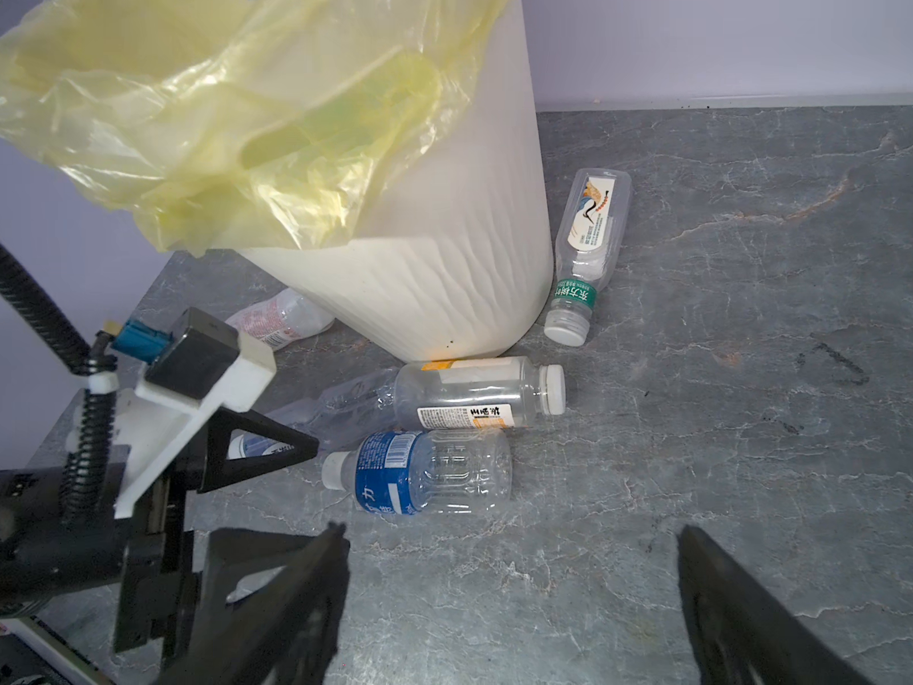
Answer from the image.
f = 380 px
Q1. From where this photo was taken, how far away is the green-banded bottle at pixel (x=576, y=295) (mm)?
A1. 351

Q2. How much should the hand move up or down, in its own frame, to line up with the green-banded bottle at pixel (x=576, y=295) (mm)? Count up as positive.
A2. -45

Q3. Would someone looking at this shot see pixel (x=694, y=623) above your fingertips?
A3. nope

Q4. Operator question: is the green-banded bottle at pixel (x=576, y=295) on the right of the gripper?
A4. yep

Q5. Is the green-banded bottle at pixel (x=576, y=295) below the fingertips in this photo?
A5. nope

